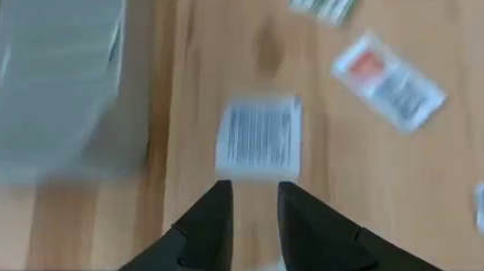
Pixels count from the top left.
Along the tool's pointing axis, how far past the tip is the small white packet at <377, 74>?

12 centimetres

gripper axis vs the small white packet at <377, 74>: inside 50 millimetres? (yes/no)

no

